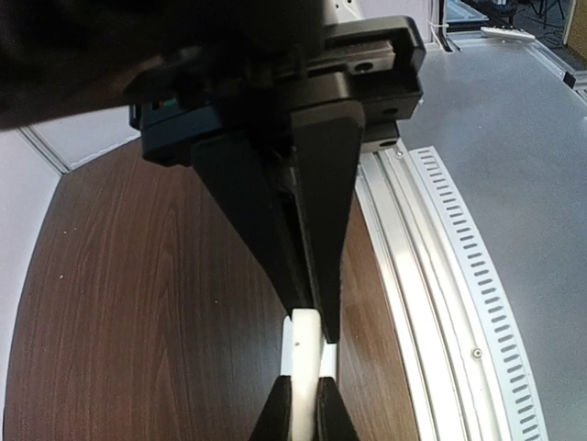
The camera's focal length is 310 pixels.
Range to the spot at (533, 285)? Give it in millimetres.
273 millimetres
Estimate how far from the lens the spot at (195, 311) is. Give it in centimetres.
35.7 centimetres
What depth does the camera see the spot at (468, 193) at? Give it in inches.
13.9 inches
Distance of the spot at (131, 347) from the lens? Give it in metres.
0.349 metres
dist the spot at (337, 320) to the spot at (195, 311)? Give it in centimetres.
29.8 centimetres
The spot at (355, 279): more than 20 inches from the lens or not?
No
